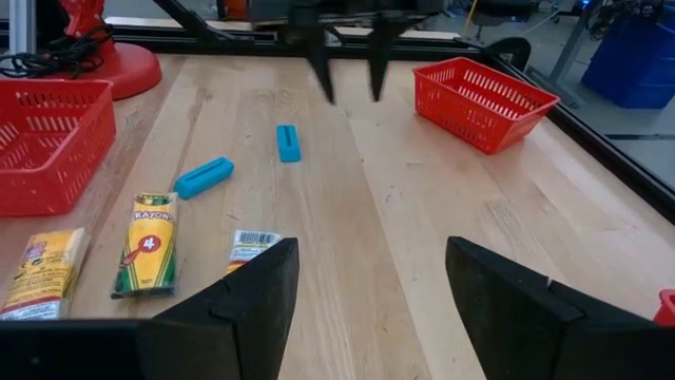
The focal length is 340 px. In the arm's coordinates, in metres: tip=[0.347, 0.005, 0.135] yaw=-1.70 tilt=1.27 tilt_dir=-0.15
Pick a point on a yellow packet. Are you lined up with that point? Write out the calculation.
Yellow packet: pixel (43, 285)
Spot straight below the gripper: below the image
Offset right in the image ≈ -0.192 m
Offset up in the image ≈ 0.059 m
Image right, in the arm's axes = (cos(yaw), sin(yaw)) = (cos(-1.70), sin(-1.70)) = (-0.129, -0.992)
Image up, in the arm's axes = (-sin(yaw), cos(yaw)) = (0.992, -0.129)
Move = offset right · image right + offset up · image up = -0.192 · (-0.129, -0.992) + 0.059 · (0.992, -0.129) = (0.083, 0.183) m
Target = tip + move = (0.347, 0.005) + (0.083, 0.183) = (0.430, 0.188) m
Distance to move = √(0.083² + 0.183²) = 0.201 m
Lined up (within 0.02 m)? 0.201 ≥ 0.02, so no
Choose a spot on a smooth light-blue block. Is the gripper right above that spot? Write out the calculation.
Smooth light-blue block: pixel (287, 135)
Spot straight below the gripper: below the image
Offset right in the image ≈ -0.063 m
Offset up in the image ≈ 0.268 m
Image right, in the arm's axes = (cos(yaw), sin(yaw)) = (cos(-1.70), sin(-1.70)) = (-0.129, -0.992)
Image up, in the arm's axes = (-sin(yaw), cos(yaw)) = (0.992, -0.129)
Move = offset right · image right + offset up · image up = -0.063 · (-0.129, -0.992) + 0.268 · (0.992, -0.129) = (0.274, 0.028) m
Target = tip + move = (0.347, 0.005) + (0.274, 0.028) = (0.621, 0.033) m
Distance to move = √(0.274² + 0.028²) = 0.275 m
Lined up (within 0.02 m)? 0.275 ≥ 0.02, so no
